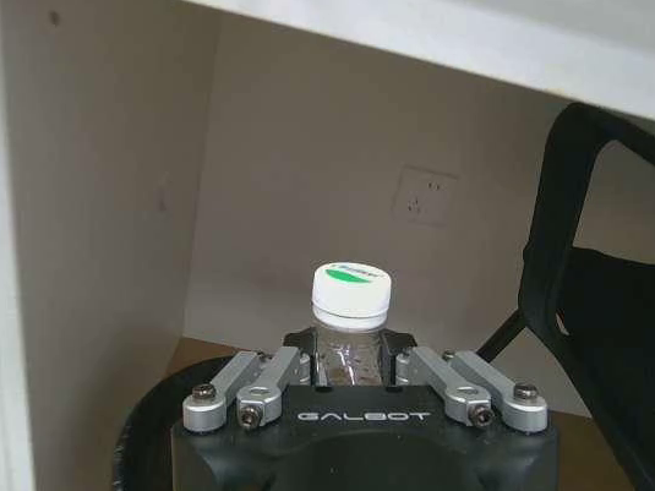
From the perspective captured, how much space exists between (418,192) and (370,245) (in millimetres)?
109

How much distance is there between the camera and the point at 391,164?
0.679 metres

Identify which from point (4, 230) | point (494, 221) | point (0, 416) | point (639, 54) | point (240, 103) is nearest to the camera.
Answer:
point (639, 54)

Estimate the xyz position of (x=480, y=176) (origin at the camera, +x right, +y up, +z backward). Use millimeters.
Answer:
(221, 99, -692)

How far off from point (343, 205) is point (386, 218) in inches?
2.66

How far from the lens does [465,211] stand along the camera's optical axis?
0.716 meters

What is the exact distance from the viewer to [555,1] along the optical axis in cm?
17.7

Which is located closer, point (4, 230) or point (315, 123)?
point (4, 230)

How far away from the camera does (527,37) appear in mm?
185

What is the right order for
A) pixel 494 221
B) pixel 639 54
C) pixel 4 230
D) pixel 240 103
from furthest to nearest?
pixel 494 221
pixel 240 103
pixel 4 230
pixel 639 54

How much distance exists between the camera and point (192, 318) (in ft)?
2.643

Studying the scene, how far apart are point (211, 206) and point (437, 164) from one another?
333 millimetres

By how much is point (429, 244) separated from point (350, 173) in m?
0.167

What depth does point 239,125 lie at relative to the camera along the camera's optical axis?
65.0 cm

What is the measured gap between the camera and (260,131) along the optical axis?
2.150 ft

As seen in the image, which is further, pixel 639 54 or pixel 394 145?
pixel 394 145

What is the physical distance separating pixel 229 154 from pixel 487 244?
411 millimetres

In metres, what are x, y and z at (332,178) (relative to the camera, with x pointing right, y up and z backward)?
(0.007, 0.097, -0.687)

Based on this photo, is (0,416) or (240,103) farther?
(240,103)

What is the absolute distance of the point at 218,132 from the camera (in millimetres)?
655

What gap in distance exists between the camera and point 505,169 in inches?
27.11

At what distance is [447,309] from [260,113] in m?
0.430

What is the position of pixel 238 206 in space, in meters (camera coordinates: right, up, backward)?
(-0.132, 0.058, -0.706)
